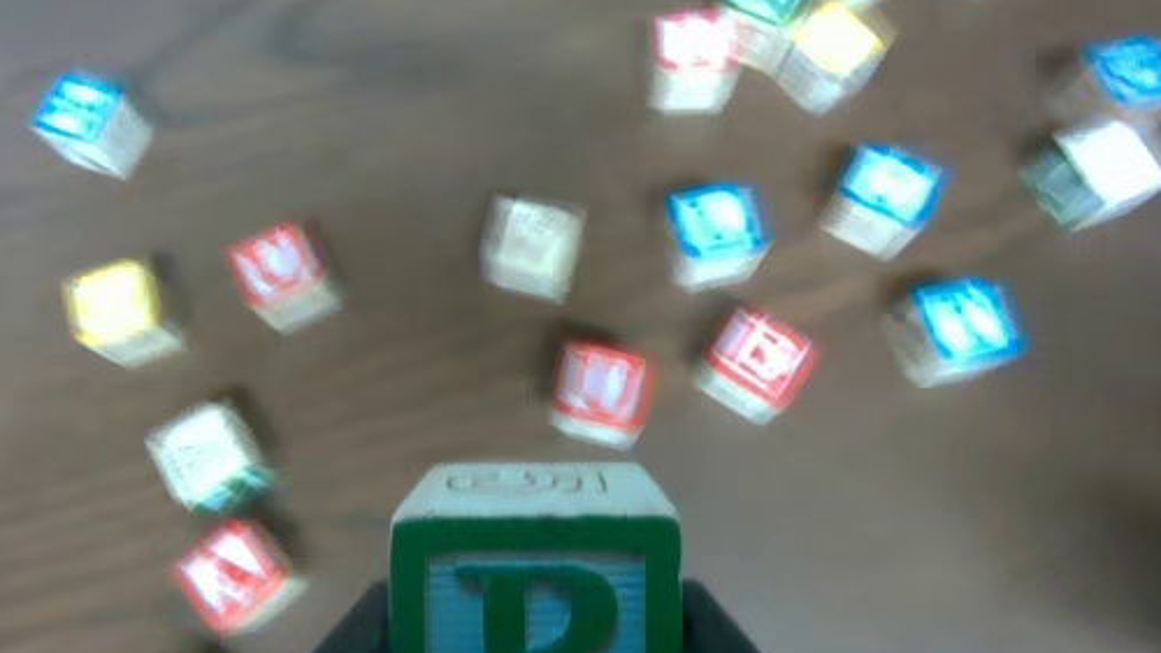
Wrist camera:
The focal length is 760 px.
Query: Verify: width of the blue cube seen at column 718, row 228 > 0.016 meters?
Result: yes
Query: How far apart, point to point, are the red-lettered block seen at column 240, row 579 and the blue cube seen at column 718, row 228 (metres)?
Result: Roughly 0.230 meters.
